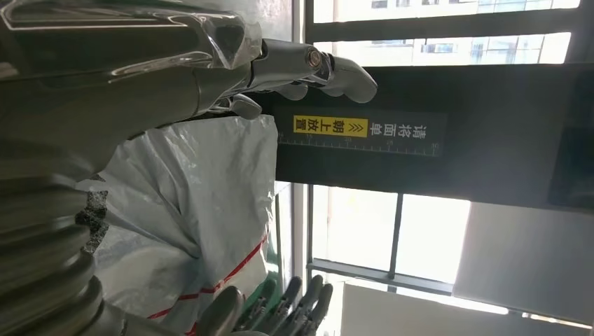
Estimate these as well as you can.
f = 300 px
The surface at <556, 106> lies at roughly 0.249 m from the camera.
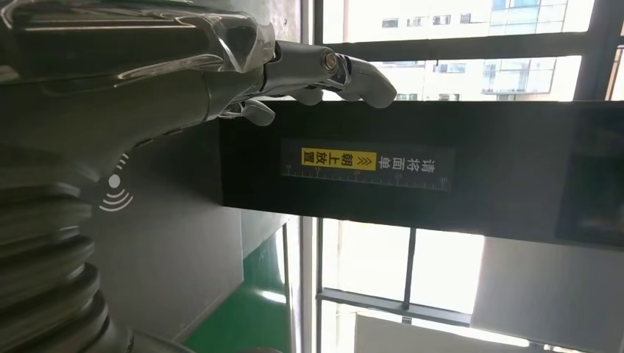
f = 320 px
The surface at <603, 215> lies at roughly 0.271 m from the camera.
